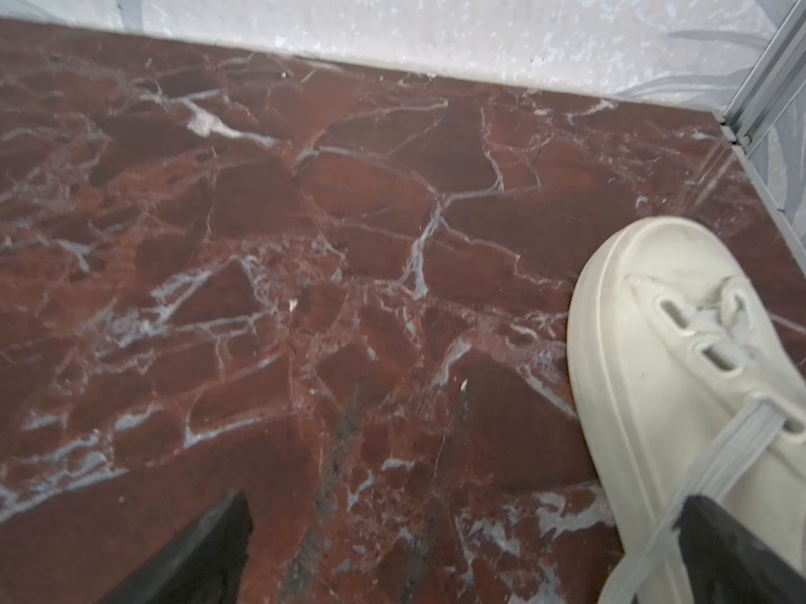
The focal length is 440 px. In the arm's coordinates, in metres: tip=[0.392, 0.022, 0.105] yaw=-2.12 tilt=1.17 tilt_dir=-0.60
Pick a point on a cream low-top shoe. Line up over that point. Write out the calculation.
Cream low-top shoe: at (679, 386)
Going straight down, the gripper lands at: (422, 581)
Error right in the picture ≈ 0.104 m
Error up in the picture ≈ 0.060 m
Picture right, in the arm's axes = (cos(yaw), sin(yaw)) = (cos(-2.12), sin(-2.12)) = (-0.522, -0.853)
Picture up, in the arm's axes = (-sin(yaw), cos(yaw)) = (0.853, -0.522)
Move = error right × picture right + error up × picture up = 0.104 × (-0.522, -0.853) + 0.060 × (0.853, -0.522) = (-0.003, -0.120) m
Goal = tip + move = (0.392, 0.022) + (-0.003, -0.120) = (0.389, -0.098) m
Length of the move = √((-0.003)² + (-0.120)²) = 0.120 m
Lined up already (within 0.02 m)? 0.120 ≥ 0.02, so no
